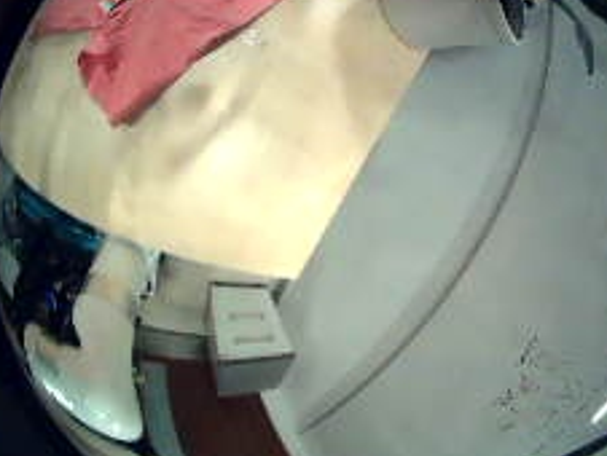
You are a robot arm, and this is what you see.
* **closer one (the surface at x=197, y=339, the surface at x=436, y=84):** the surface at x=436, y=84
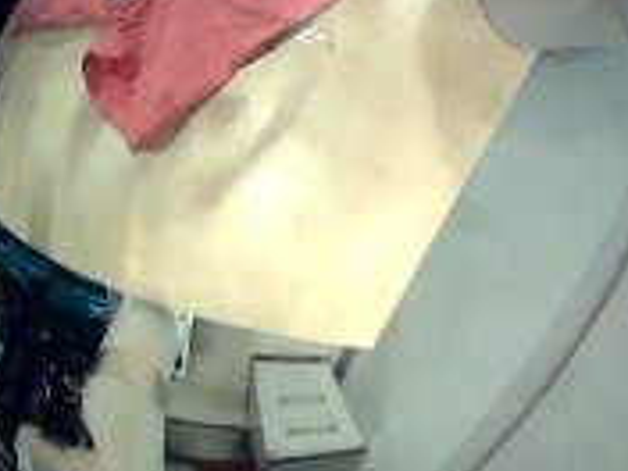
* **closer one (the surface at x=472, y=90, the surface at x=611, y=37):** the surface at x=611, y=37
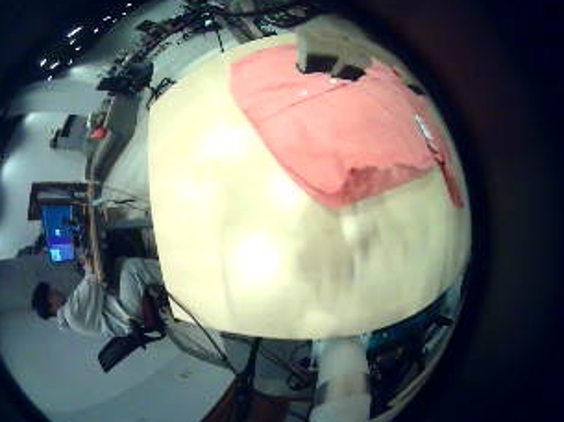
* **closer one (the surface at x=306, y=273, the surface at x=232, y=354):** the surface at x=306, y=273
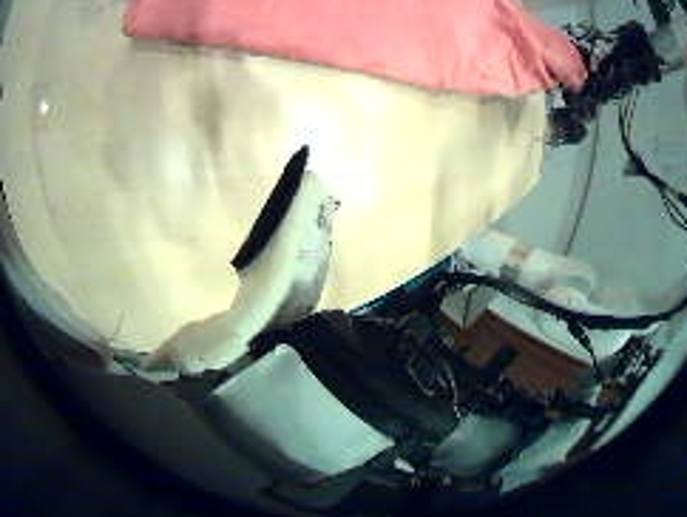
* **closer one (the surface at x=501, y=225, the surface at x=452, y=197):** the surface at x=452, y=197
